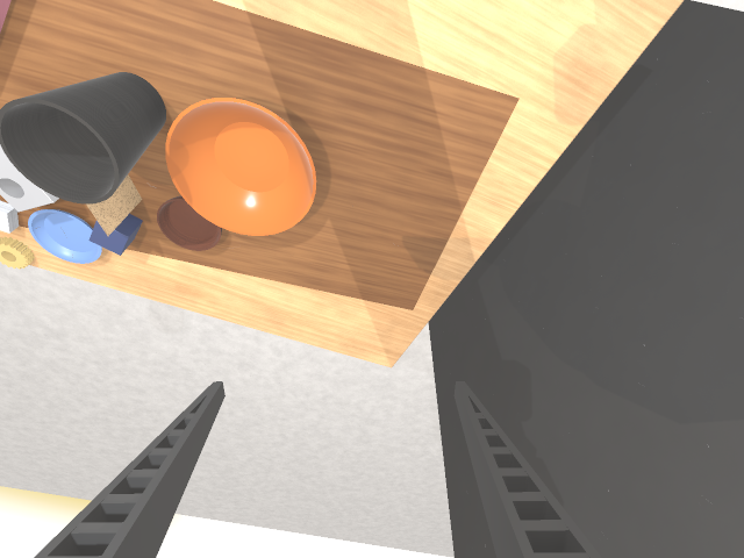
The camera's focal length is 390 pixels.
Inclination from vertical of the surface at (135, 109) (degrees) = 6
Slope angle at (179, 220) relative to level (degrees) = 1
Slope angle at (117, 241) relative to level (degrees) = 1
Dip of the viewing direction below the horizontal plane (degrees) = 48
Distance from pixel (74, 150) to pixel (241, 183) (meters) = 0.14
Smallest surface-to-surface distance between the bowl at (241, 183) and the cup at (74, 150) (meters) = 0.01
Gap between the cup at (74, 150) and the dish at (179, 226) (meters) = 0.06
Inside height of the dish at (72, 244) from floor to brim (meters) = 0.01
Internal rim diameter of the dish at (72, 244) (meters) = 0.07
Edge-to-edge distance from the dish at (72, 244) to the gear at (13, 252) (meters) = 0.03
